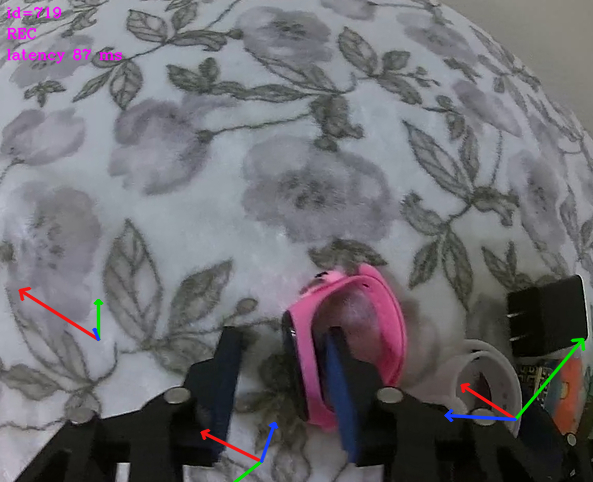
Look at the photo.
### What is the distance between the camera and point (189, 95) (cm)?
approximately 15.2 cm

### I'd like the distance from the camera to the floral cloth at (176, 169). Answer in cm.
approximately 13.9 cm

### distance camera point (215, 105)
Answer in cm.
approximately 15.3 cm

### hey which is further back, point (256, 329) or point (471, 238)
point (471, 238)

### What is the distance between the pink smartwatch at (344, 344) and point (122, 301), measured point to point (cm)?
approximately 9.1 cm

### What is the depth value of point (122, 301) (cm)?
approximately 11.7 cm

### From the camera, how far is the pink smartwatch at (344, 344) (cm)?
approximately 10.6 cm

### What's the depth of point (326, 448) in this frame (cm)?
approximately 11.6 cm

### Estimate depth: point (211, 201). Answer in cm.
approximately 13.7 cm

